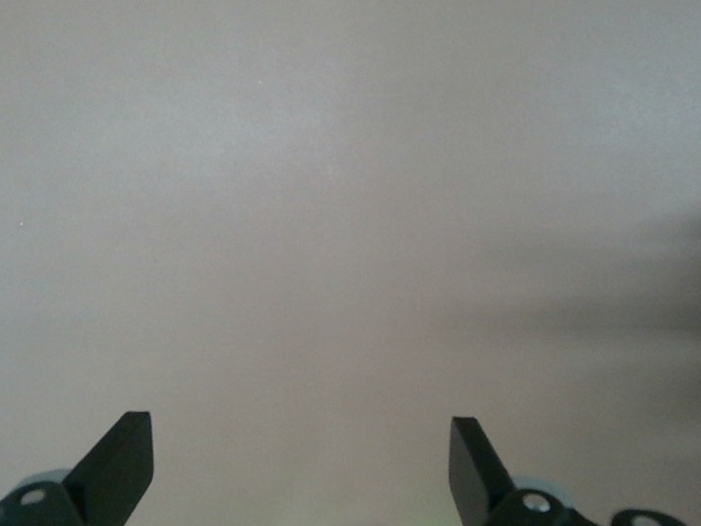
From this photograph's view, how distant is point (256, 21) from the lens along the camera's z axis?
609 millimetres

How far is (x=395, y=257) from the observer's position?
2.108 ft

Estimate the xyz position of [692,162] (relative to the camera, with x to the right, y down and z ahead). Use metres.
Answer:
(0.399, -0.117, 0.599)

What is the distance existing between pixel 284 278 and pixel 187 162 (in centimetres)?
19.4

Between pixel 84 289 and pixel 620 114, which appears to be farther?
pixel 84 289

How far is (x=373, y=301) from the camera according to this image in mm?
654

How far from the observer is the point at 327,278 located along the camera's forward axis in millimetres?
653

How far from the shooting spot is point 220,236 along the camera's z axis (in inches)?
25.81

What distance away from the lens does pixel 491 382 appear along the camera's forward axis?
2.163ft

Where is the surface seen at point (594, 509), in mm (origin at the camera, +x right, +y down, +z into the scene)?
(319, 323, 675)

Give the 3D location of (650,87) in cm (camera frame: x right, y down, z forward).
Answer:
(34.6, -20.3, 58.9)

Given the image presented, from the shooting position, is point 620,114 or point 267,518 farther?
point 267,518

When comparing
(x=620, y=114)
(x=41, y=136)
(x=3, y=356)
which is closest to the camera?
(x=620, y=114)

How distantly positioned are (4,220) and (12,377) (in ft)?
0.745

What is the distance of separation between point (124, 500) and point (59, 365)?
678mm

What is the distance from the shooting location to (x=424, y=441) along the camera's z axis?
679 mm

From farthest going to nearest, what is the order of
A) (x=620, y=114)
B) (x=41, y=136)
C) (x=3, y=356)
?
(x=3, y=356) → (x=41, y=136) → (x=620, y=114)

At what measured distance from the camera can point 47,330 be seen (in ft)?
2.284

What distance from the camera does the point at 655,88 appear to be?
589 millimetres

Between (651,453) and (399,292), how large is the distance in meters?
0.382

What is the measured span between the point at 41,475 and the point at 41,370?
0.534 ft

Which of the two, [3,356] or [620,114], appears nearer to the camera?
[620,114]

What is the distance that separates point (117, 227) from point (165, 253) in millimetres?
75
